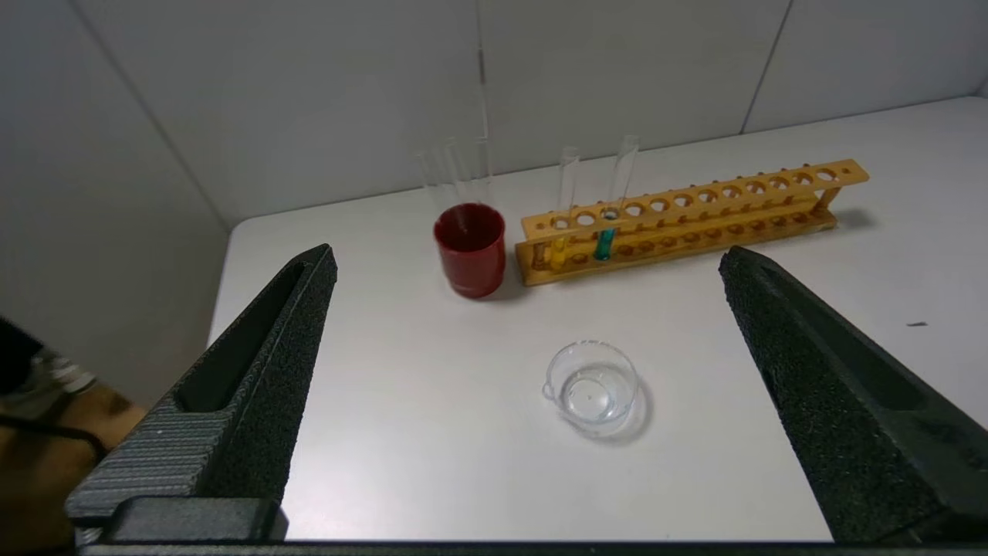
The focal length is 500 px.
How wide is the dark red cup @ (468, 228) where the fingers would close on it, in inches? It's about 2.8 inches across.
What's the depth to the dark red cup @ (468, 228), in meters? Close to 0.599 meters.
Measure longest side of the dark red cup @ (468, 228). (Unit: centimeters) About 11.2 centimeters.
